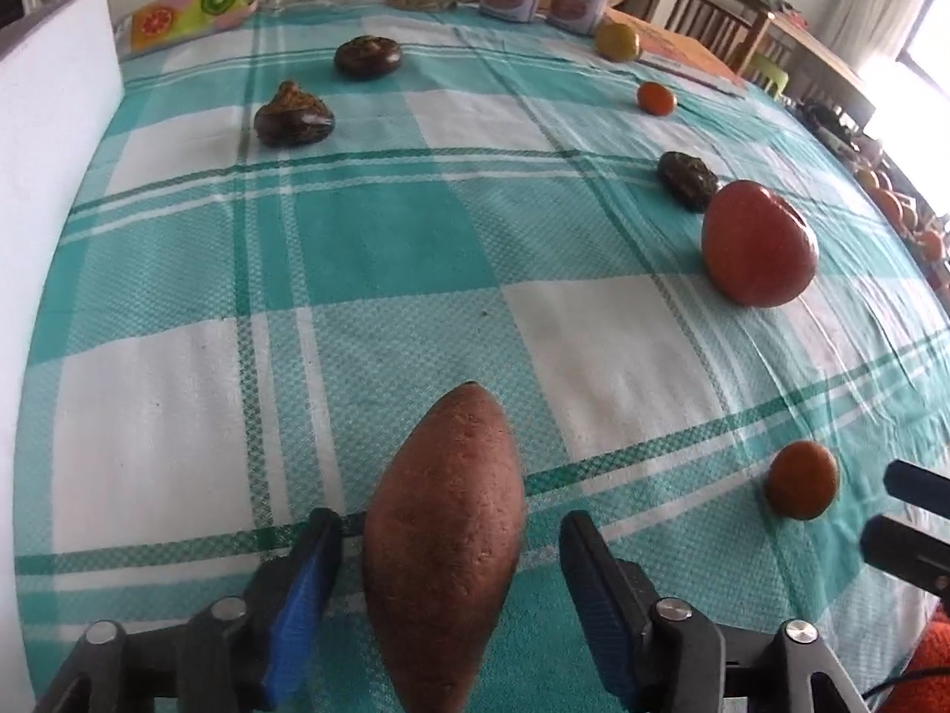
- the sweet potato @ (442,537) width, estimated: 3.6 centimetres
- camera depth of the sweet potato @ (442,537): 9.6 centimetres
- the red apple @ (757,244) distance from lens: 17.2 centimetres
